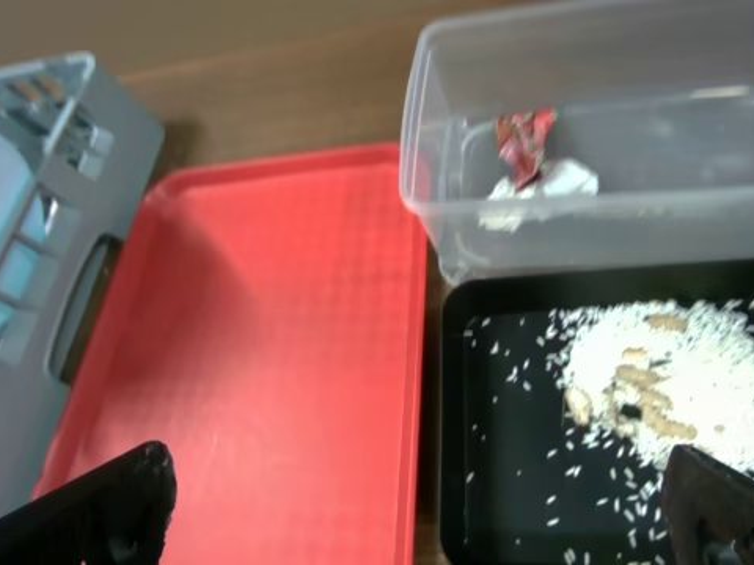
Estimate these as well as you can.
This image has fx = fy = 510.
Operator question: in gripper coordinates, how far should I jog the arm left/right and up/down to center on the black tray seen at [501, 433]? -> 5.4 centimetres to the right; 16.2 centimetres down
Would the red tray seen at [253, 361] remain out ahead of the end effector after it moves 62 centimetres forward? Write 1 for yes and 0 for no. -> 0
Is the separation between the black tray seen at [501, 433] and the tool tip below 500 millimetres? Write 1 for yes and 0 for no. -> 1
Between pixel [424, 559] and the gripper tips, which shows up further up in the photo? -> The gripper tips
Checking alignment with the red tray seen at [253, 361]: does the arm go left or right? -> Left
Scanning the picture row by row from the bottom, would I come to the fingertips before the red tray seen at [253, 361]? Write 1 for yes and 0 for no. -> 1
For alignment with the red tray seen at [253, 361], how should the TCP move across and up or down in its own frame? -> 13.3 centimetres to the left; 15.7 centimetres down
